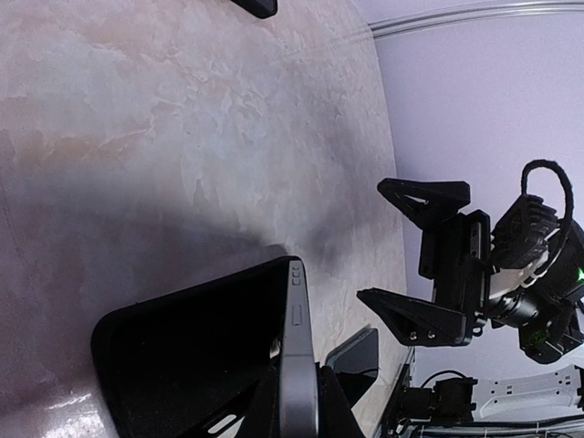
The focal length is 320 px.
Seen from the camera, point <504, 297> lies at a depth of 22 cm.
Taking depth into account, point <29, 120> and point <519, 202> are 26 cm apart.
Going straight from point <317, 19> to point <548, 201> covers 58 cm.
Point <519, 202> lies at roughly 17 cm from the camera.
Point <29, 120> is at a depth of 8 cm.
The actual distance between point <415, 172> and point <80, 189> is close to 68 cm.
